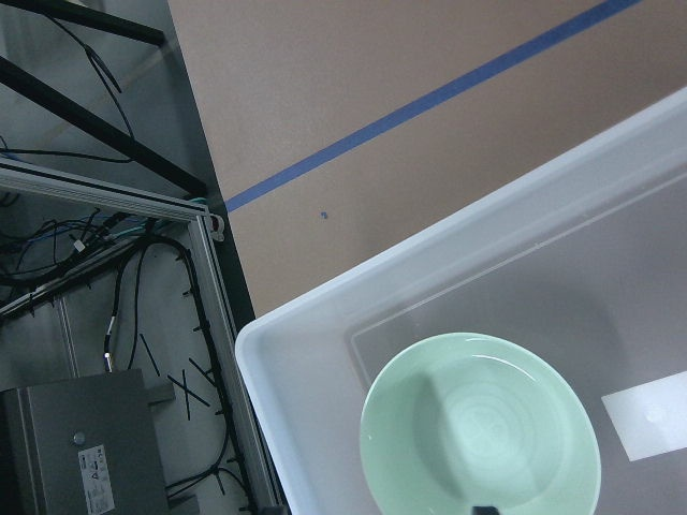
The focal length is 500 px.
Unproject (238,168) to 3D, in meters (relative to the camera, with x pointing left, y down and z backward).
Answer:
(0.080, -0.070, -0.382)

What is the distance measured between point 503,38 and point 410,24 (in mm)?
63

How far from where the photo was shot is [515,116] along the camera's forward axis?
298 millimetres

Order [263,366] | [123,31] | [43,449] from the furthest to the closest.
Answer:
[123,31] > [43,449] > [263,366]

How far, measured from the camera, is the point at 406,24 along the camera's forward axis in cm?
33.1

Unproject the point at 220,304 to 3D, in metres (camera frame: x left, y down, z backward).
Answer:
(0.312, 0.111, -1.263)

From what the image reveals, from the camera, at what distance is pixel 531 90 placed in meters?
0.295

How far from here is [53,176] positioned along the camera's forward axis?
0.970 meters

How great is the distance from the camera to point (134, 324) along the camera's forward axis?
1386mm

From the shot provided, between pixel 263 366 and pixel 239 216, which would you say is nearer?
pixel 263 366

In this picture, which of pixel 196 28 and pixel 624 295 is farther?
pixel 196 28

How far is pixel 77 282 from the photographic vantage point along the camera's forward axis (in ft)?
4.898

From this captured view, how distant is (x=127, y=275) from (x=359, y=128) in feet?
4.076

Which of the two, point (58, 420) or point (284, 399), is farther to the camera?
point (58, 420)

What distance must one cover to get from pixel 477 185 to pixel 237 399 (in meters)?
1.049

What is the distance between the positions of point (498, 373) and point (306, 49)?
25.9 cm

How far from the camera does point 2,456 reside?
95.9 cm

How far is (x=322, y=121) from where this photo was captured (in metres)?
0.354

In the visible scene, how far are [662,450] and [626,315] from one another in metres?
0.070

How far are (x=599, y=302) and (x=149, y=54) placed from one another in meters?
1.687

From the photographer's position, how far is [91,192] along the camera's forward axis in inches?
41.09

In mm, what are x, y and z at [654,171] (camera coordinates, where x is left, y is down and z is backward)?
(-165, -47, -264)

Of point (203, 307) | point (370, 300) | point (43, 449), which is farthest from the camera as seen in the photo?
point (203, 307)
